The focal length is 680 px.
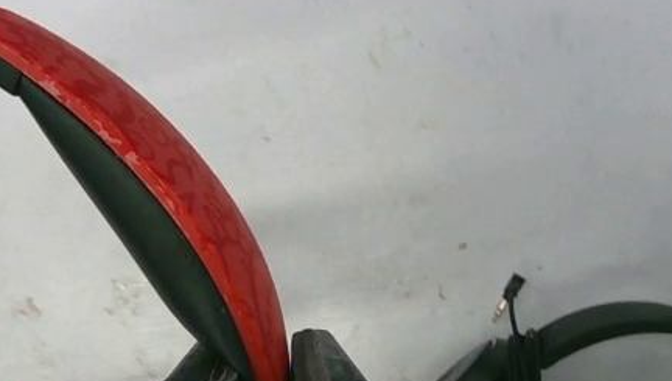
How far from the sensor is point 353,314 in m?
0.39

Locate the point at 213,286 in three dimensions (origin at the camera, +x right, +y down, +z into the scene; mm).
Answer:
(-20, 15, 106)

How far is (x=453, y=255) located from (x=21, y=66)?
31.0 centimetres

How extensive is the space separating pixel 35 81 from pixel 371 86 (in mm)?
316

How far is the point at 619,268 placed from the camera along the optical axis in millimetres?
374

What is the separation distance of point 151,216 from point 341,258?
0.961ft

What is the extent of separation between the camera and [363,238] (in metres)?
0.40

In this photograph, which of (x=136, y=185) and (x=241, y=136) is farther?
(x=241, y=136)

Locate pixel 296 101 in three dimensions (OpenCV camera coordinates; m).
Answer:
(-0.025, -0.053, 0.416)

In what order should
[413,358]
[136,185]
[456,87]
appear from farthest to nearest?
[456,87] → [413,358] → [136,185]

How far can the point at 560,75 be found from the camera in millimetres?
398

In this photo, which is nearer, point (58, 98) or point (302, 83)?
point (58, 98)

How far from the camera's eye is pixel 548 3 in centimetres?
40.7

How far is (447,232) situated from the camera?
390mm

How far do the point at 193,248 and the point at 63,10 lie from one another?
400mm

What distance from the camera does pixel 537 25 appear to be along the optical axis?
1.330 feet

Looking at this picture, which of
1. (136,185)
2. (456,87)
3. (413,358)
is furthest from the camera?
(456,87)

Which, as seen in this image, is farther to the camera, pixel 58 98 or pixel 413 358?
pixel 413 358

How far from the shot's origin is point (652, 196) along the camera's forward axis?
14.94 inches

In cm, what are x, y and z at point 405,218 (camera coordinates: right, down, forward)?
(3.9, 1.7, 39.4)

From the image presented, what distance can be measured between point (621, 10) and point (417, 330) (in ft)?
0.70

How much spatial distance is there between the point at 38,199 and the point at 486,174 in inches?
11.03

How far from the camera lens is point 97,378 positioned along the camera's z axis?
399 millimetres
